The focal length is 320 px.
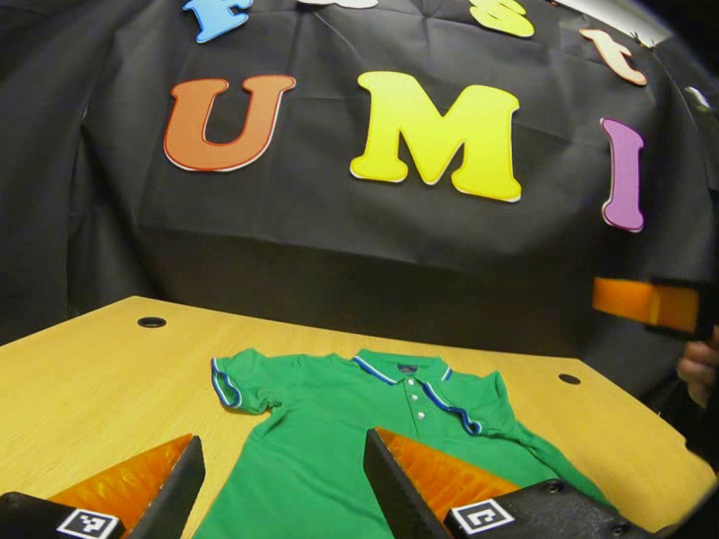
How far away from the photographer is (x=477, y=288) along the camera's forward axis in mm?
569

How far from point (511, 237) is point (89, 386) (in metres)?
0.709

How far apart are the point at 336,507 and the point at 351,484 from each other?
0.030 m

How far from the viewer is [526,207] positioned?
54.4 cm

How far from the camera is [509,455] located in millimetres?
252

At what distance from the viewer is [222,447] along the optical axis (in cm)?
22.1

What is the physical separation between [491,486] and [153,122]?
808 millimetres

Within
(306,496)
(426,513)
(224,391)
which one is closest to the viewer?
(426,513)

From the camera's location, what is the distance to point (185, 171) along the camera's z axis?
540 mm

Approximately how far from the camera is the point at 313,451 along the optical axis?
0.776ft

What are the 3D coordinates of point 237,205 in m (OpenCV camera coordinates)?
(-0.222, -0.141, 0.547)

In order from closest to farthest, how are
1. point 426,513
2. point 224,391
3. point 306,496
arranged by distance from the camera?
point 426,513, point 306,496, point 224,391

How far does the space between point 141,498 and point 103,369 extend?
0.355 meters

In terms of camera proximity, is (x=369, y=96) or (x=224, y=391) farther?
(x=369, y=96)

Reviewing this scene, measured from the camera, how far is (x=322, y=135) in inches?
21.04

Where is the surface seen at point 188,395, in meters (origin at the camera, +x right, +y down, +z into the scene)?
(-0.189, 0.163, 0.293)

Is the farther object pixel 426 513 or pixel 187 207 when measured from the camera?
pixel 187 207

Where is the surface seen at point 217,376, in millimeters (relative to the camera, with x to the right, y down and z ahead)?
(-159, 140, 314)

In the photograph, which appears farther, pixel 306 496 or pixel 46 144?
pixel 46 144

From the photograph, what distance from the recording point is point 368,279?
570mm

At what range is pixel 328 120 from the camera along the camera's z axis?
0.531 m

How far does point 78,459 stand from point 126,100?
822 millimetres

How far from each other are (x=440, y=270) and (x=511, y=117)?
15.58 inches
